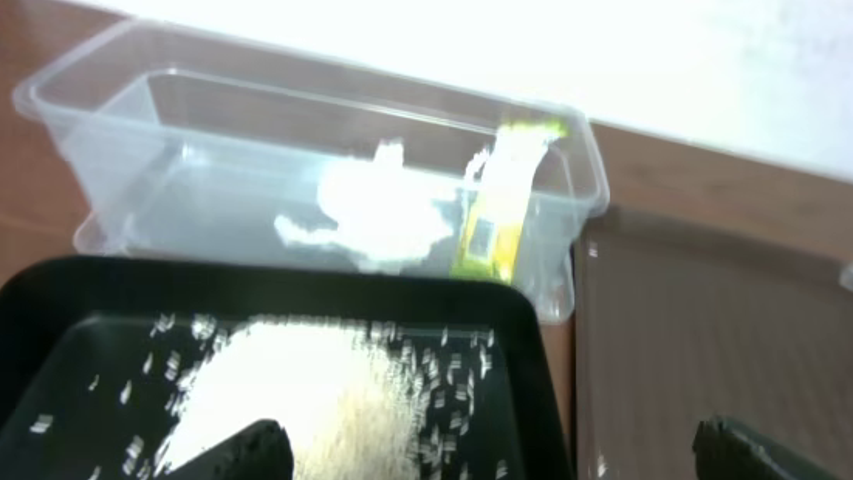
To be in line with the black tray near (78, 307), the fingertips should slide twenty-three centimetres left.
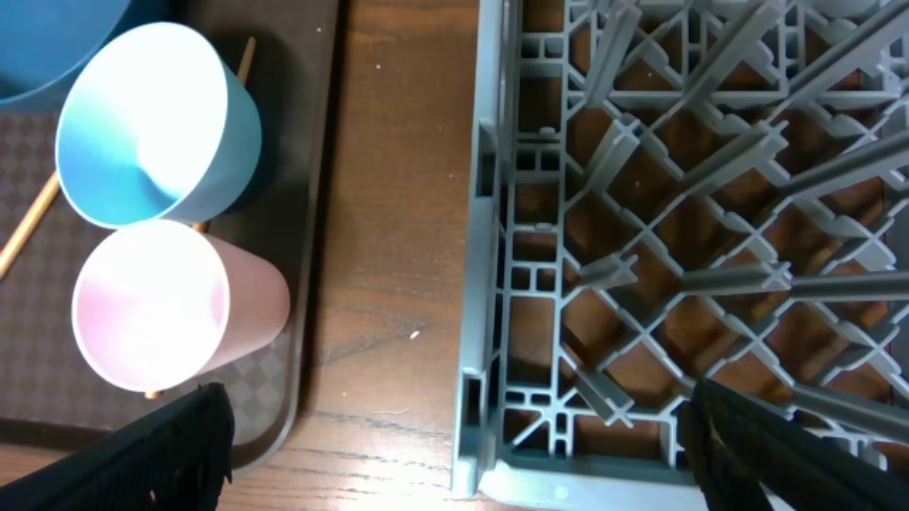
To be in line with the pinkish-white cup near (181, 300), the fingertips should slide fifteen centimetres left.
